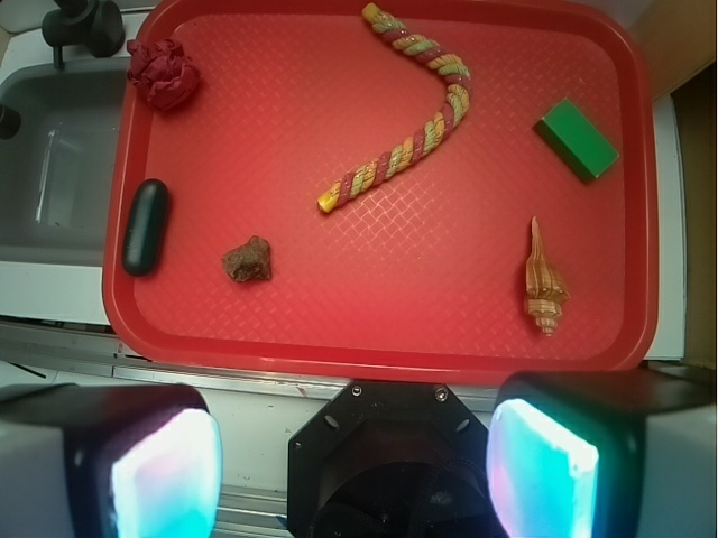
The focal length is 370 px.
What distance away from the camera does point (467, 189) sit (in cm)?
28.0

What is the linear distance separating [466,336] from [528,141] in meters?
0.160

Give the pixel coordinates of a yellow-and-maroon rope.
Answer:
(392, 160)

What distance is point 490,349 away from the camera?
27.0cm

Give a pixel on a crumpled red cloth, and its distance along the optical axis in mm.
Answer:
(163, 72), 258 mm

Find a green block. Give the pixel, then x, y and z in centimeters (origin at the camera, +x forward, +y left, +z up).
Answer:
[576, 139], at (26.8, -17.7, 10.2)

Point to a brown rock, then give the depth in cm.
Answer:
(249,258), 25.2 cm

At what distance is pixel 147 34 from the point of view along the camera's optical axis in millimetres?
285

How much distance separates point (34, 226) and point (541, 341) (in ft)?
1.351

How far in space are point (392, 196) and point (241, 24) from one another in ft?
0.624

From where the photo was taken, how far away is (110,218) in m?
0.269

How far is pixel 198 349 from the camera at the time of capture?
10.44 inches

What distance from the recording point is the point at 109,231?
26.9 centimetres

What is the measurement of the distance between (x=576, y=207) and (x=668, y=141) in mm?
109

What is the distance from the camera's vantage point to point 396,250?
0.277 metres

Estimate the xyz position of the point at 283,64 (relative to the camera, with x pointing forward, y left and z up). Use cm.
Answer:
(28.9, 4.6, 16.7)

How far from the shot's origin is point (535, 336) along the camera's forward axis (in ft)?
0.886

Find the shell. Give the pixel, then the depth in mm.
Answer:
[542,279], 254 mm

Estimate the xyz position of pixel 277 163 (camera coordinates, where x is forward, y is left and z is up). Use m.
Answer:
(0.282, 0.049, 0.085)

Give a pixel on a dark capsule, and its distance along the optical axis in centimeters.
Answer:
(146, 226), 26.3 centimeters
